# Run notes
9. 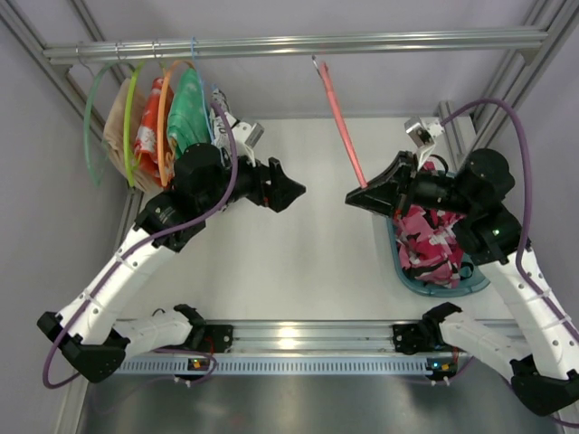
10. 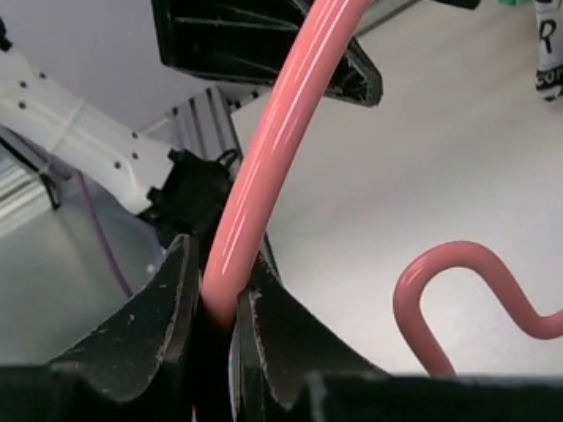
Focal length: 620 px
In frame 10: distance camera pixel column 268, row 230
70.7 cm
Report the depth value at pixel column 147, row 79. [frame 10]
88.0 cm
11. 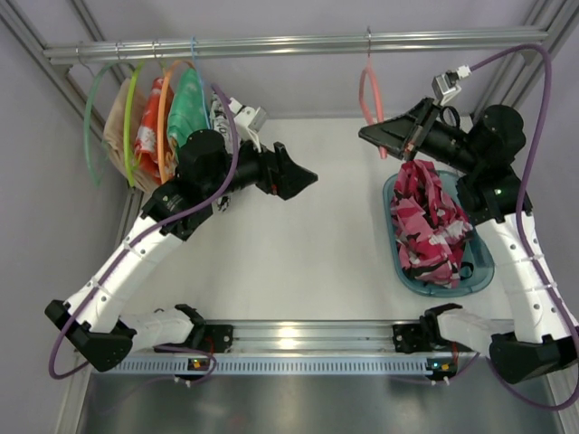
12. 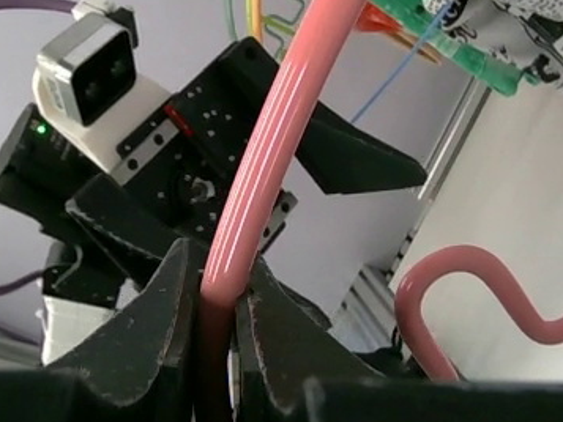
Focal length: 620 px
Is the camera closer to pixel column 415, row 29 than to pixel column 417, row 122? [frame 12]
Yes
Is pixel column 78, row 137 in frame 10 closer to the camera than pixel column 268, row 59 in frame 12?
No
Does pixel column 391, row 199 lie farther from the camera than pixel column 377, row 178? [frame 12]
Yes
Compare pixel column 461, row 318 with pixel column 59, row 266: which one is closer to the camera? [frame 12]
Pixel column 59, row 266
